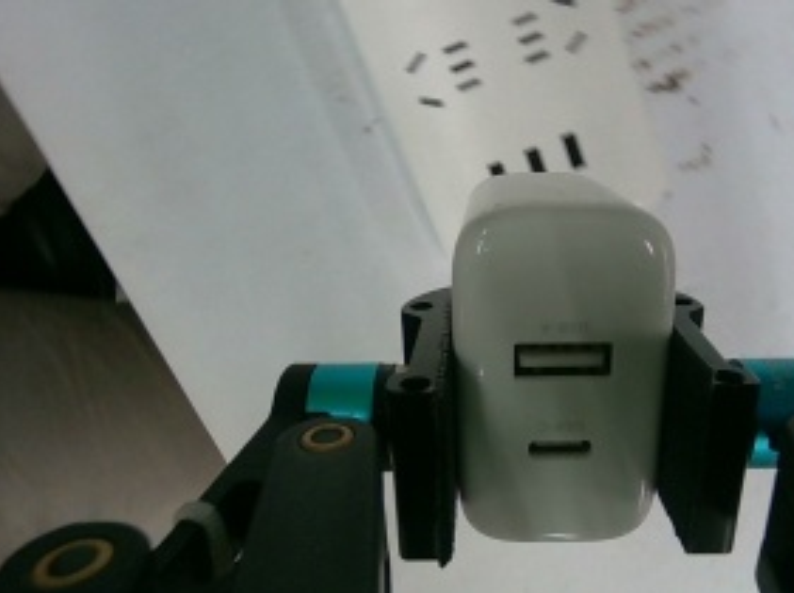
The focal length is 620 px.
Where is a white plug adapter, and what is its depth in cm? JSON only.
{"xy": [563, 261], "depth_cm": 8.9}
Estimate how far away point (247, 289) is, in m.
0.259
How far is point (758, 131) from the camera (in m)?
0.250
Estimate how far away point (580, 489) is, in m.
0.100
